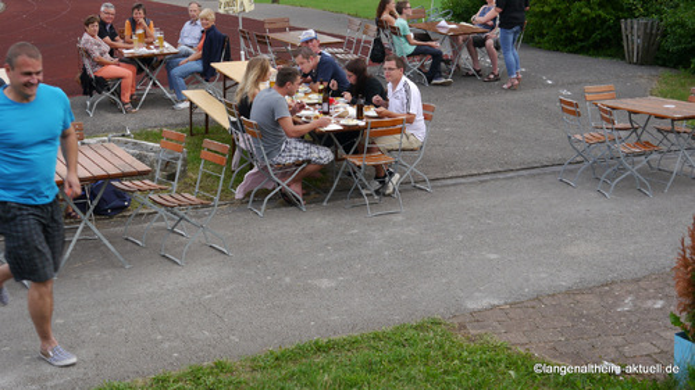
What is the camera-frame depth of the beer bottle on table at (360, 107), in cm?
896.1
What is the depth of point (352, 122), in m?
8.77
